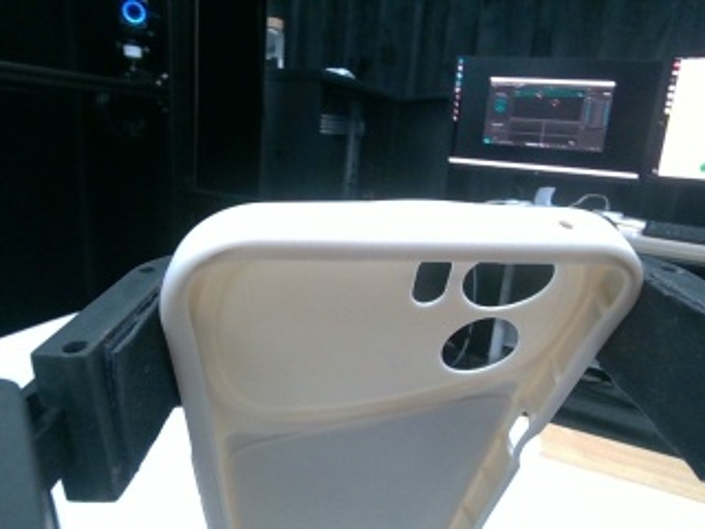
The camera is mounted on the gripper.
(1) I'd like to know the distance between the case at [358, 386] and the spot at pixel [501, 89]. Measure in metres.
Solution: 1.65 metres.
(2) I'd like to know the distance between the spot at pixel [620, 93] and the spot at pixel [375, 49]. Measure in metres.
Solution: 1.14 metres.
(3) I'd like to know the distance between the spot at pixel [102, 71] and the spot at pixel [64, 375]. Measure in metres.
Solution: 1.64 metres.
(4) I'd like to know the distance between the spot at pixel [598, 466] and the spot at pixel [47, 179]. Measure in metres.
Solution: 1.45 metres.
